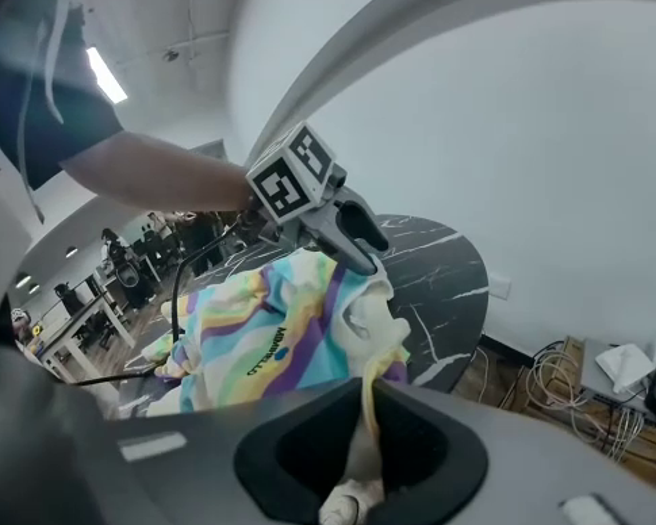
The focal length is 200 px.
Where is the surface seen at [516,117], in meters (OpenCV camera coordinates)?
(0.499, -0.436, 0.358)

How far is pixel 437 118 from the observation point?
23.08 inches

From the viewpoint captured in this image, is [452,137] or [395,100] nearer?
[452,137]

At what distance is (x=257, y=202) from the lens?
0.253 meters

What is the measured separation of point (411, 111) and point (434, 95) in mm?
122

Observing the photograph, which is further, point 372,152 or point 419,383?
point 372,152

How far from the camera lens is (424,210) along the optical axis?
32.42 inches

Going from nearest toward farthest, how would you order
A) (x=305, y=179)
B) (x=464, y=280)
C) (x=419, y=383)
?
(x=419, y=383) → (x=305, y=179) → (x=464, y=280)

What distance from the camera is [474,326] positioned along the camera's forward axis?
0.170 m

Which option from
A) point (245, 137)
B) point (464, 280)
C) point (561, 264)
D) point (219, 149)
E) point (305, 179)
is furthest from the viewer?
point (219, 149)

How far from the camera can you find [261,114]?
175.1 cm

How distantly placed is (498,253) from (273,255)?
76.6cm

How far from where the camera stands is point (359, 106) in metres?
0.898

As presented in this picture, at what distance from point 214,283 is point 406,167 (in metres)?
0.848

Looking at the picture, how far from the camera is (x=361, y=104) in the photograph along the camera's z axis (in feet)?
2.876

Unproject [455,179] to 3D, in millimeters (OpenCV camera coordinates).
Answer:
(451, -318, 631)

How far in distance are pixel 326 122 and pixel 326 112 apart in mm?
60

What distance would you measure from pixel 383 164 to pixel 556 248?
0.814 metres

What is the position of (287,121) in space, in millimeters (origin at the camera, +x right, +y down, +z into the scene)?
(-400, -1247, 1663)

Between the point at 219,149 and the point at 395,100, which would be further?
the point at 219,149

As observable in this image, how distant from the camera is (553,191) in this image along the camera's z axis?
1.122 ft

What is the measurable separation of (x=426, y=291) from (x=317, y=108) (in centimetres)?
145.7

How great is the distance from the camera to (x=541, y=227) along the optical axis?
0.408 meters
